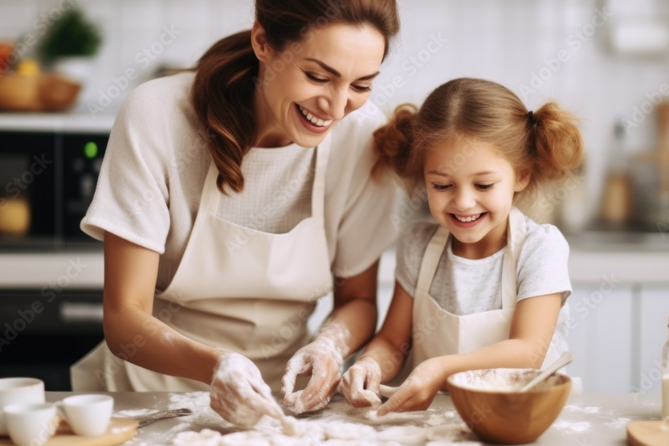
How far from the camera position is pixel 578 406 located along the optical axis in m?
1.27

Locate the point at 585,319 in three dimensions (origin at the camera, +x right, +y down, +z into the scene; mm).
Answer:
(792, 304, 2512)

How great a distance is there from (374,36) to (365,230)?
0.44 metres

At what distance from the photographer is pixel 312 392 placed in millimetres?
1257

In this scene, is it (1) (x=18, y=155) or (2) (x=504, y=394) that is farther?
(1) (x=18, y=155)

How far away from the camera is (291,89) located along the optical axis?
4.41 feet

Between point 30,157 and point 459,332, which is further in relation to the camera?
point 30,157

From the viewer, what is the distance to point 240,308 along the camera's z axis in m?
1.59

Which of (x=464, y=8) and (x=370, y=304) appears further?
(x=464, y=8)

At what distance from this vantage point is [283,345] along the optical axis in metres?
1.63

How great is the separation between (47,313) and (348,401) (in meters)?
1.51

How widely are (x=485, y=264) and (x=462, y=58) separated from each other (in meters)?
1.78

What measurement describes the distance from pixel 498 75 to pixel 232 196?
1829mm

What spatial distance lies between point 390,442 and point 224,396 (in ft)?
0.80

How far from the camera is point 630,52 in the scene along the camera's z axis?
3.07m

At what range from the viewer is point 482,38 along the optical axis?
3.09 metres

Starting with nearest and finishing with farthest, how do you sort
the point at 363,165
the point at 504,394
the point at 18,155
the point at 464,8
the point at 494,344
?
1. the point at 504,394
2. the point at 494,344
3. the point at 363,165
4. the point at 18,155
5. the point at 464,8

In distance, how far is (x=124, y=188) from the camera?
1.41 metres

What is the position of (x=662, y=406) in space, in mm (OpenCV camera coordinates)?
(485, 271, 1176)

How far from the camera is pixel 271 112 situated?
156 centimetres

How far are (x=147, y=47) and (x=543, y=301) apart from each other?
2.14 m

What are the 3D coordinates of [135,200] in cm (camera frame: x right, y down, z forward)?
(-35, -4, 141)

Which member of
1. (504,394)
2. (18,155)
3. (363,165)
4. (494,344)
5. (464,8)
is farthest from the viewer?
(464,8)
